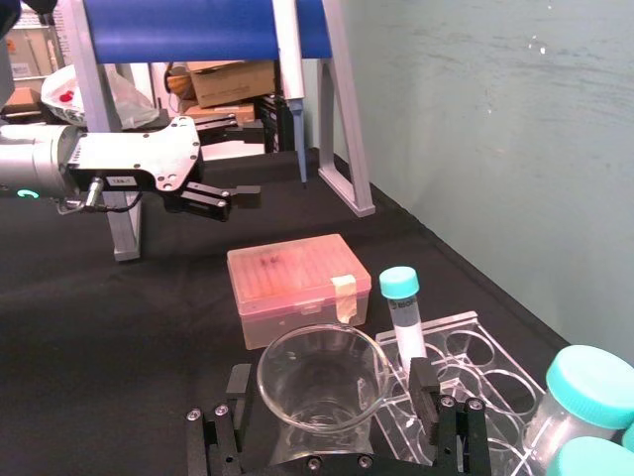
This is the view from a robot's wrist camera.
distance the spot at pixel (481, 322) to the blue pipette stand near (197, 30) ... 42cm
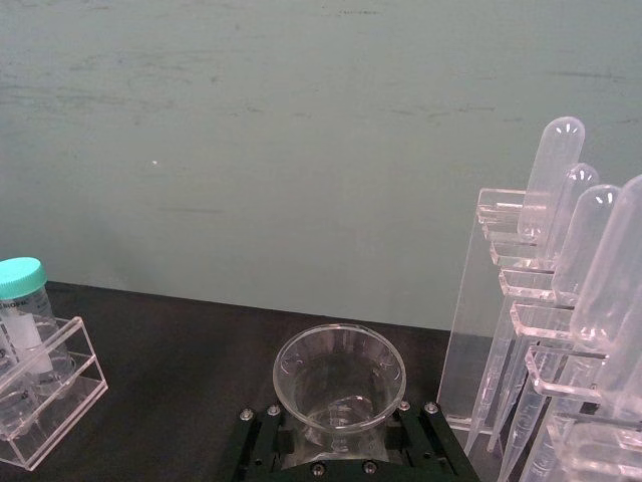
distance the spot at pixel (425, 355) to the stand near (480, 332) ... 11cm
